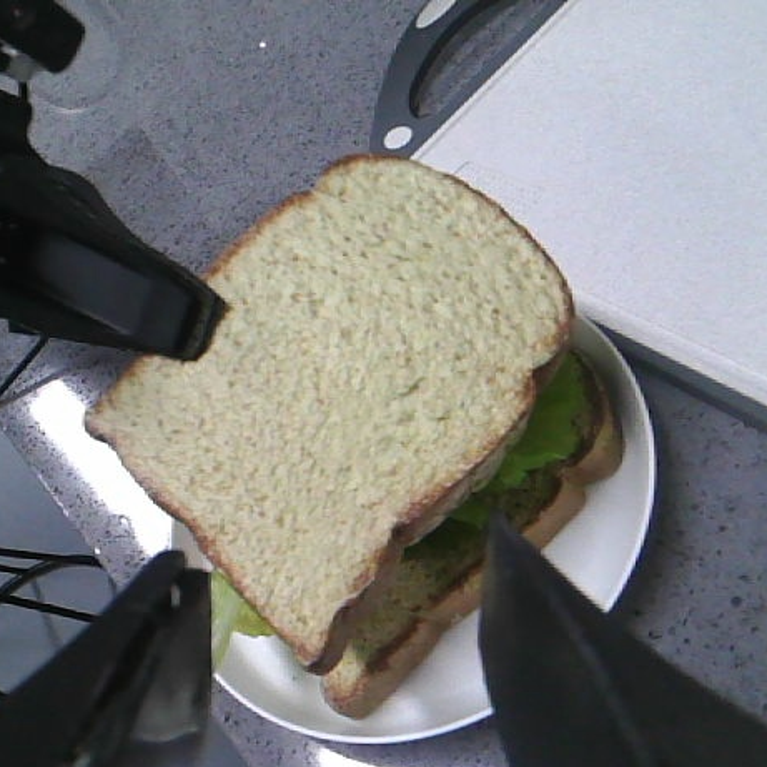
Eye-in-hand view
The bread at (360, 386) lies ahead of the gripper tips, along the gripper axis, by 13.4 cm.
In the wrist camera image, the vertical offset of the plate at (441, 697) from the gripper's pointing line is 11.0 cm down.
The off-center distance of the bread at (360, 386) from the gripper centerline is 0.7 cm to the right.
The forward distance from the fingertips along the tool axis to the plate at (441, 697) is 10.6 cm.
